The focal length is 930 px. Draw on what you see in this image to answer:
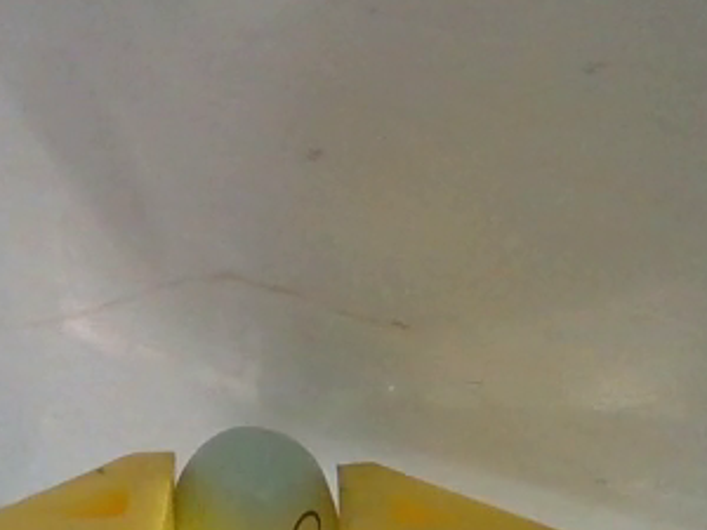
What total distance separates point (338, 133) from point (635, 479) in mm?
44

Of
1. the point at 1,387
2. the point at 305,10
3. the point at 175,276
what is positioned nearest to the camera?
the point at 305,10

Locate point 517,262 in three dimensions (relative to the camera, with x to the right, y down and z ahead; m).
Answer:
(0.013, 0.000, 0.079)

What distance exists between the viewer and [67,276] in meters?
0.10

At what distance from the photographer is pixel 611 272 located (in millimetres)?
77

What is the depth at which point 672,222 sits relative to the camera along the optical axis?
7.1 cm

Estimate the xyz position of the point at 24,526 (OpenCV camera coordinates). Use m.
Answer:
(-0.027, 0.021, 0.075)

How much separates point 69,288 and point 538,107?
6.1cm

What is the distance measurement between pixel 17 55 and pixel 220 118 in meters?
0.02

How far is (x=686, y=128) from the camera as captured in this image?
0.216 feet

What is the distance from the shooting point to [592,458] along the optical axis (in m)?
0.09

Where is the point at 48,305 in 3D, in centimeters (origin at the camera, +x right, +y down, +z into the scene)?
(-3.7, 0.5, 10.9)

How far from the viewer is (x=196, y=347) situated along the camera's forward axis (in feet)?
0.34

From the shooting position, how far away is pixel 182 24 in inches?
2.93

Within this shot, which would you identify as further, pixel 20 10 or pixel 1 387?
pixel 1 387

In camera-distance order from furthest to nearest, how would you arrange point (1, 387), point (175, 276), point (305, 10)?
point (1, 387) → point (175, 276) → point (305, 10)

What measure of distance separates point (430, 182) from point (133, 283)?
39mm

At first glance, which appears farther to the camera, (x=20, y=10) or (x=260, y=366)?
(x=260, y=366)

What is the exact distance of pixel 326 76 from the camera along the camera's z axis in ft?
0.24

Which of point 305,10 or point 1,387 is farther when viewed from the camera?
point 1,387

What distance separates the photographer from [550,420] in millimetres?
91
